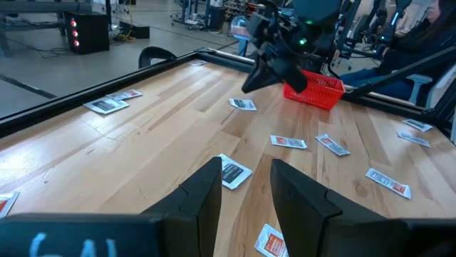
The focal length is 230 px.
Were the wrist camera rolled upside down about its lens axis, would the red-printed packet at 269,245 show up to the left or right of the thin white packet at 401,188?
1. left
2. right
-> 2.
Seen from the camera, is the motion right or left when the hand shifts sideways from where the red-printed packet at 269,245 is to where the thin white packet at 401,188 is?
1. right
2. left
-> 1.
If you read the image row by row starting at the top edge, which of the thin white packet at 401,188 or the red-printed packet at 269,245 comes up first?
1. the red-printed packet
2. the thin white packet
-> 2.
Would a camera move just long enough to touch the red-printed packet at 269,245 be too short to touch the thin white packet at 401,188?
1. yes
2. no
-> 1.
